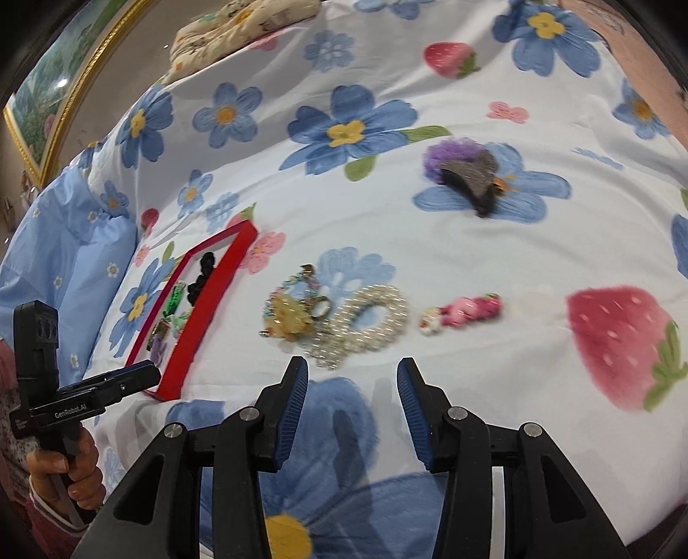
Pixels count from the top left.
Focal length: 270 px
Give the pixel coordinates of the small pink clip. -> (462, 311)
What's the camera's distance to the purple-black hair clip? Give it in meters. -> 0.232 m
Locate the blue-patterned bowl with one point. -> Not visible
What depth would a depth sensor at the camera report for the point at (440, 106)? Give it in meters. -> 0.381 m
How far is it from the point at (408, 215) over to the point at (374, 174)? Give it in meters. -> 0.121 m
